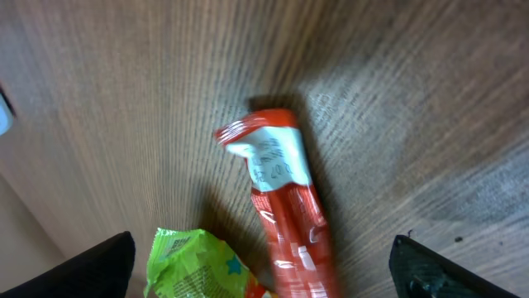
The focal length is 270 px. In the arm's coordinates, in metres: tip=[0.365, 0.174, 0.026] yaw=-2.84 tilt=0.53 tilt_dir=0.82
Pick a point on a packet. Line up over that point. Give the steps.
Packet: at (261, 137)
Spot straight below the gripper: (282, 209)
Offset right in the image ≈ -0.013 m
Offset up in the image ≈ 0.026 m
Image right, in the arm's axes = (cos(yaw), sin(yaw)) = (cos(-2.84), sin(-2.84)) = (-0.955, -0.297)
Image up, in the arm's axes = (-sin(yaw), cos(yaw)) = (0.297, -0.955)
Move = offset right × image right + offset up × image up = -0.013 × (-0.955, -0.297) + 0.026 × (0.297, -0.955) = (0.020, -0.021) m
Target = tip + move = (0.365, 0.174) + (0.020, -0.021) = (0.385, 0.153) m
Distance to move = √(0.020² + (-0.021)²) = 0.029 m
Already lined up (within 0.02 m)? 0.029 ≥ 0.02, so no
